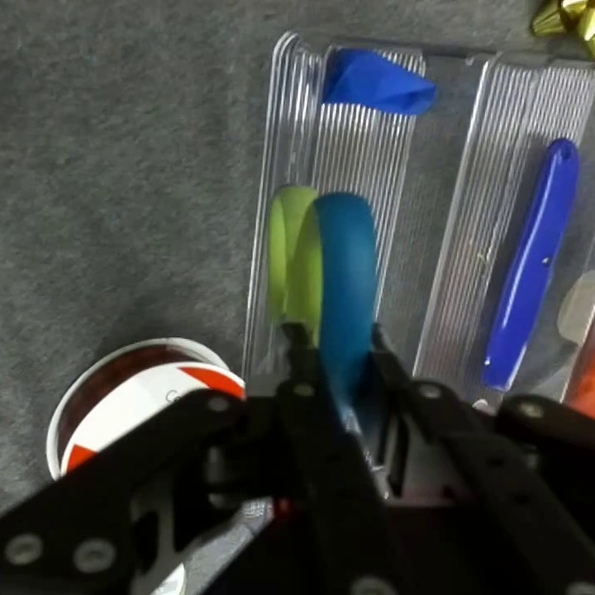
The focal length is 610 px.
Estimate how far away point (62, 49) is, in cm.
21.8
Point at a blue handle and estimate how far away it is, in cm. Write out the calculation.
Pixel: (559, 176)
Edges: (492, 388), (572, 142)
Span in the image = √((572 − 492)² + (388 − 142)²) = 259 px
Real span ≈ 13.6 cm
Distance = focal length × real span ÷ span in the image = 610 × 13.6 ÷ 259 = 32.0 cm
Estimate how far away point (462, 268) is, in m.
0.337
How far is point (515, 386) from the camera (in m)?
0.351
